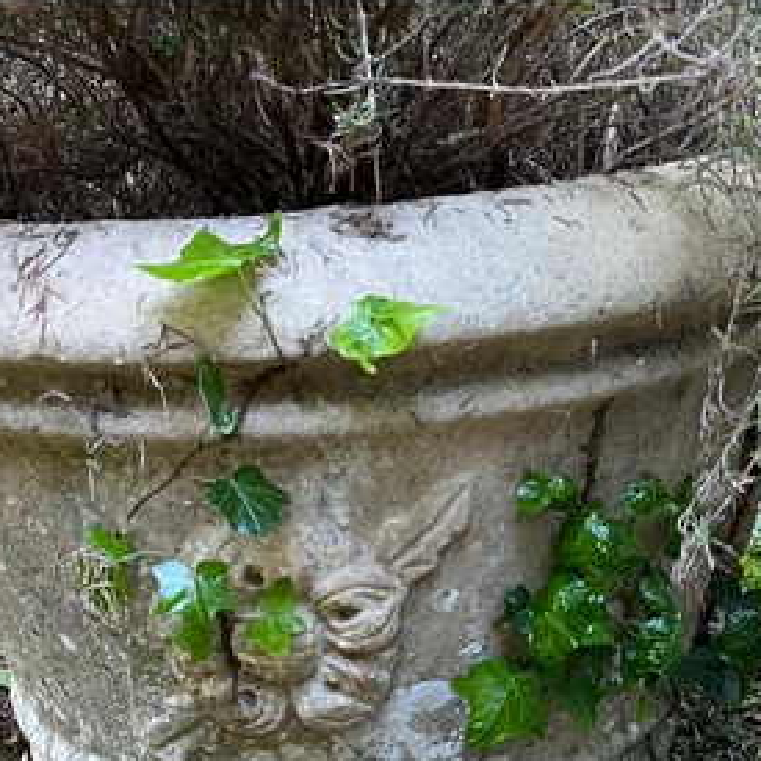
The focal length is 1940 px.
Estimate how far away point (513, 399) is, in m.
0.909
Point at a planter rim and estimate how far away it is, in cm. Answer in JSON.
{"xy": [308, 278], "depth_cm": 86.7}
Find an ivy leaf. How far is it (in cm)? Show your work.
Position in the image: (217, 255)
Opposite edges: (139, 269), (278, 236)
Size in the image = √((278 − 139)² + (269 − 236)²) = 143 px
True size ≈ 6.3 cm
Depth = focal length × true size ÷ size in the image = 1940 × 6.3 ÷ 143 = 85.5 cm
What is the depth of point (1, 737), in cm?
138.5
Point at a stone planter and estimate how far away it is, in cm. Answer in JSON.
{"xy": [358, 535], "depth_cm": 93.2}
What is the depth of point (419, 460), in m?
0.920
